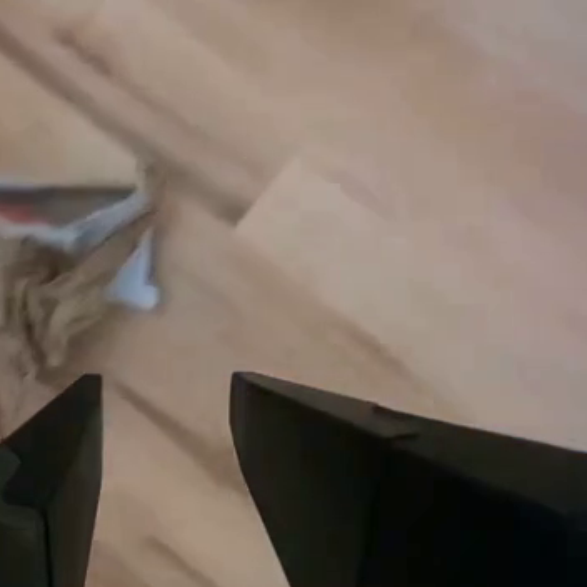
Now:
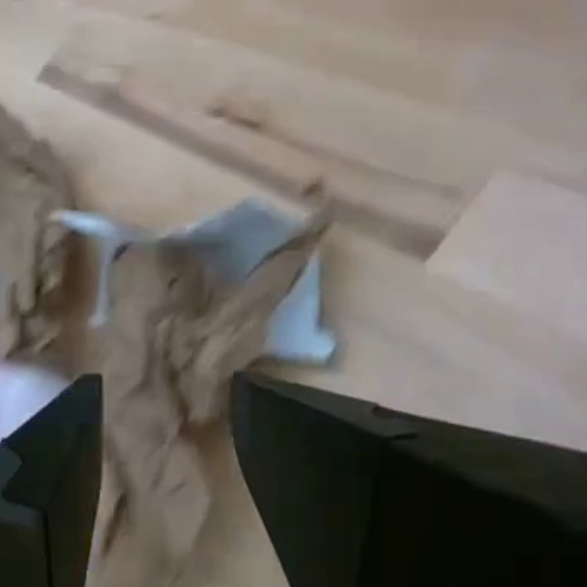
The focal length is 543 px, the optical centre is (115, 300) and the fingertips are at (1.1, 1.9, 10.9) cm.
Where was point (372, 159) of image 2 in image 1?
[200, 124]
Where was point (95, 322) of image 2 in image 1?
out of view
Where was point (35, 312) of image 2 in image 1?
out of view
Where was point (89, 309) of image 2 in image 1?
out of view
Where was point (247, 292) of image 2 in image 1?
[91, 267]
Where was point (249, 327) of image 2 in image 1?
[93, 295]
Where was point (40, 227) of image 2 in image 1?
out of view
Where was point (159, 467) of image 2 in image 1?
[21, 397]
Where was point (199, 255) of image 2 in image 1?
[50, 222]
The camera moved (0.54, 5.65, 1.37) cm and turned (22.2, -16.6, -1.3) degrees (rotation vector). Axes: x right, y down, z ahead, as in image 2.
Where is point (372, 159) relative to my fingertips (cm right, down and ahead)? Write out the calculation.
In image 1: (200, 124)
Lens distortion: small
With the camera's turn undone = (200, 124) rotated by (-22.2, 16.6, 1.3) degrees = (369, 340)
Parallax in y = 340 - 159 = 181 px
Pixels from centre = 340 - 300 = 40 px
Depth = (focal length * move down - pixels from centre * move ahead) / parallax = (543 * 5.65 - 40 * 1.37) / 181 = (3067.95 - 54.8) / 181 = 3013.15 / 181 = 16.6 cm
Right of the camera = (x - centre x) * depth / focal length = (372 - 115) * 16.6 / 543 = 7.9 cm
Down from the camera = (y - centre y) * depth / focal length = (159 - 300) * 16.6 / 543 = -4.3 cm
Offset = (right, down, depth) - fingertips = (7.9, -4.3, 16.6) - (1.1, 1.9, 10.9) = (6.8, -6.2, 5.7) cm
Would the fingertips close on that exact spot? no
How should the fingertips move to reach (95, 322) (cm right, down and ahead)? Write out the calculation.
In image 1: out of view, so can't triangulate
Estimated depth ≈ 19.5 cm
Right of the camera = (x - centre x) * depth / focal length = (95 - 115) * 19.5 / 543 = -0.7 cm
Down from the camera = (y - centre y) * depth / focal length = (322 - 300) * 19.5 / 543 = 0.8 cm
Offset = (right, down, depth) - fingertips = (-0.7, 0.8, 19.5) - (1.1, 1.9, 10.9) = (-1.8, -1.1, 8.6) cm
Would the fingertips close on that exact spot? no
